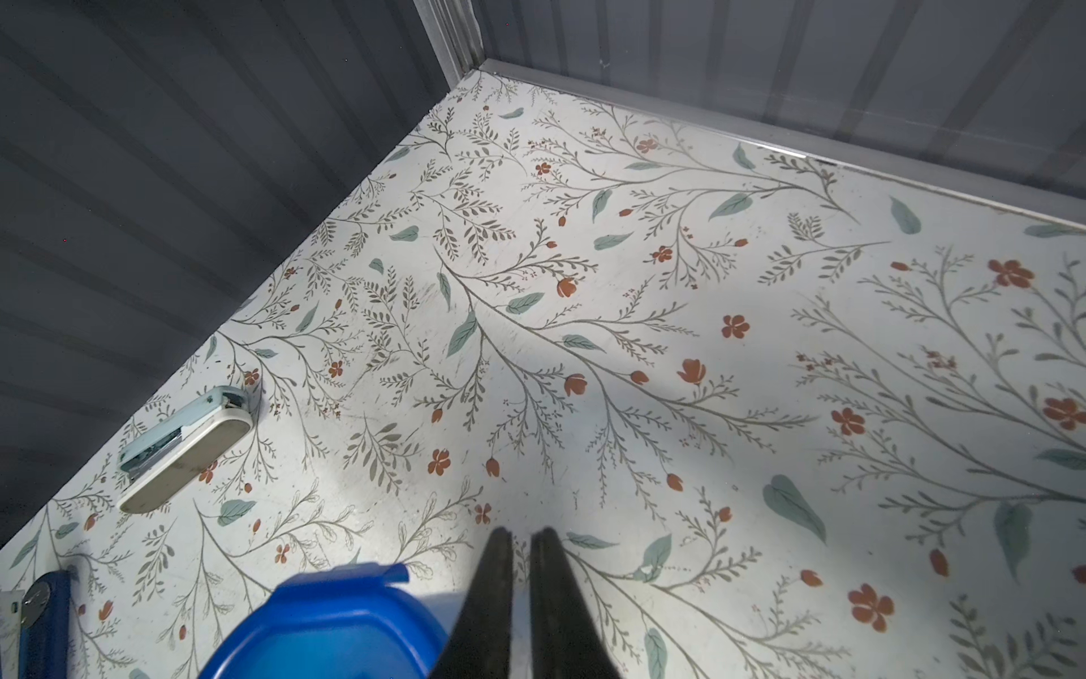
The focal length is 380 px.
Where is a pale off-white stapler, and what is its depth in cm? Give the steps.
Location: (184, 450)
Endpoints: (168, 418), (207, 467)
Apparent size = √((207 - 168)² + (467 - 418)²) = 63 px
Actual size ≈ 4.7 cm
Depth = focal length × actual size / apparent size = 380 × 4.7 / 63 = 28.3 cm
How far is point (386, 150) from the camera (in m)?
0.496
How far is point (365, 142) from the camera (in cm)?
47.5
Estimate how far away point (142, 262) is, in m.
0.371
